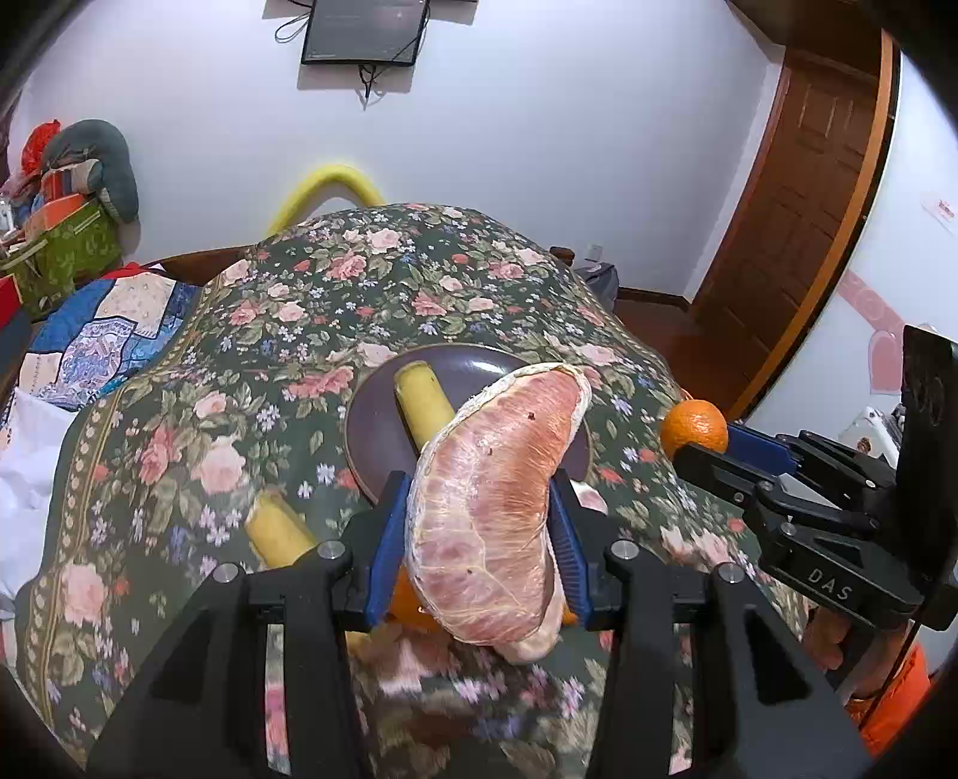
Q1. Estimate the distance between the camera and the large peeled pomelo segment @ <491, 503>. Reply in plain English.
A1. Roughly 100 mm from the viewpoint.

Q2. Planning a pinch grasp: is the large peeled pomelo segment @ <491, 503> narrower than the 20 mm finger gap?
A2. No

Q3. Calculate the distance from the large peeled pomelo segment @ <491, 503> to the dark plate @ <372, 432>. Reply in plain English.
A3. Close to 189 mm.

